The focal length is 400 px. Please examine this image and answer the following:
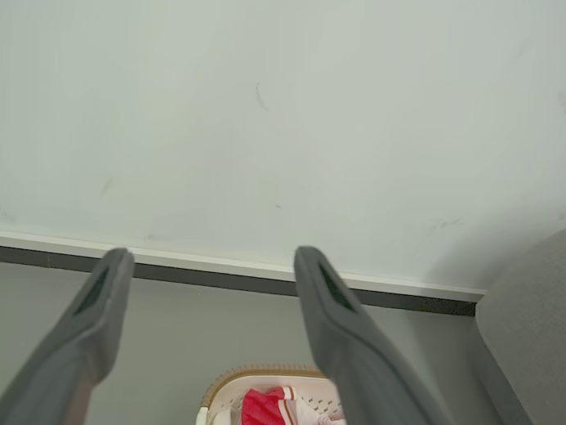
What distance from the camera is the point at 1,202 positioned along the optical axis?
0.591m

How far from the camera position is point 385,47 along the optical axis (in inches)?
21.94

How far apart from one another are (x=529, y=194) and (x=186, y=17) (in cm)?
61.3

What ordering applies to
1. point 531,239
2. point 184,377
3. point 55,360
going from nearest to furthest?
point 55,360 < point 184,377 < point 531,239

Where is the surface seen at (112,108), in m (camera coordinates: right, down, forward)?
(-0.240, -0.150, 0.537)

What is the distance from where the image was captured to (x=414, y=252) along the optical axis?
78.2 centimetres

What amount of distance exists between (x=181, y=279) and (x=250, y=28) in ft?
1.481

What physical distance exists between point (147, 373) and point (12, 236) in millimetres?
338

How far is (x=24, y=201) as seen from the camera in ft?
1.957

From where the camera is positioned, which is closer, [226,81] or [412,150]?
[226,81]

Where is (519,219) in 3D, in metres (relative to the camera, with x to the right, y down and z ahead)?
(0.401, 0.013, 0.767)

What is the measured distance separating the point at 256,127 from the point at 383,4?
21.7 centimetres

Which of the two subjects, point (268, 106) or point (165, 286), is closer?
point (268, 106)

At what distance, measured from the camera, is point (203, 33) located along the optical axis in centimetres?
50.6

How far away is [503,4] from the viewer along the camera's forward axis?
550 millimetres

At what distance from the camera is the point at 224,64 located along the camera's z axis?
532 mm

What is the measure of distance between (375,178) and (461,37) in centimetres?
21.9

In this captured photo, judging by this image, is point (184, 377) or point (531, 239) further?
point (531, 239)

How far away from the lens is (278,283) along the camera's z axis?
2.552 feet

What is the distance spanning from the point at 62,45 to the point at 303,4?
0.311m

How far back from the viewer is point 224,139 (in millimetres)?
594

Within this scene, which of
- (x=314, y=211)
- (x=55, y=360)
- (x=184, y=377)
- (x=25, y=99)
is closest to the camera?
(x=55, y=360)

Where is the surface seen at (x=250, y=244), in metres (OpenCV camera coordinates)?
(-0.059, 0.058, 0.718)
